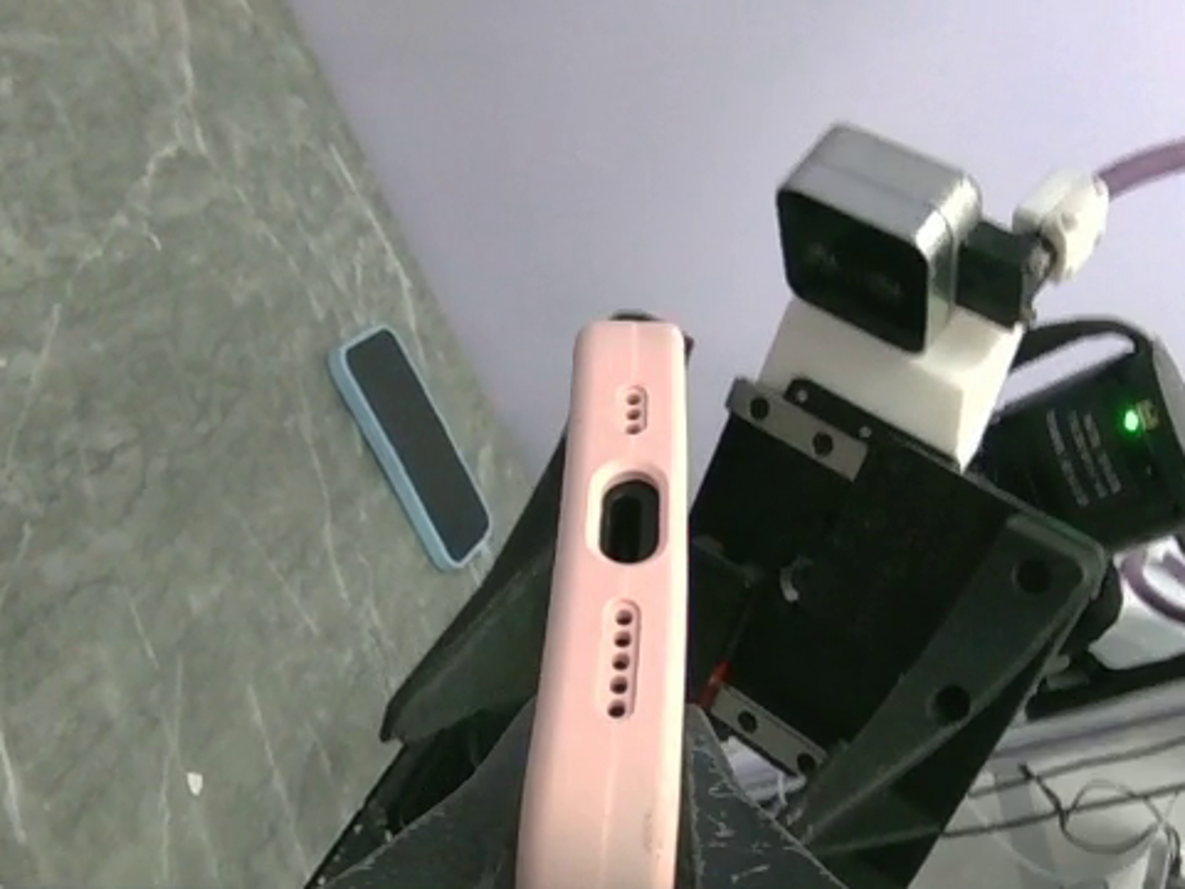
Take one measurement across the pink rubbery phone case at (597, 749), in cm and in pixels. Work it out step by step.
Physical size ≈ 1.3 cm
Opposite edges: (530, 746), (681, 753)
Apparent size = √((681 - 530)² + (753 - 746)²) = 151 px
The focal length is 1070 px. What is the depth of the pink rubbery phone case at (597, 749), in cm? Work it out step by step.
Depth = focal length × physical size / apparent size = 1070 × 1.3 / 151 = 9.2 cm
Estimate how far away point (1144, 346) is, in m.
0.293
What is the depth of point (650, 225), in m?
0.761
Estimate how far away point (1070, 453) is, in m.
0.296
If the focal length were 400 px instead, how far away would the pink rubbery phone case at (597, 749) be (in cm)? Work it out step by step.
Depth = focal length × physical size / apparent size = 400 × 1.3 / 151 = 3.4 cm
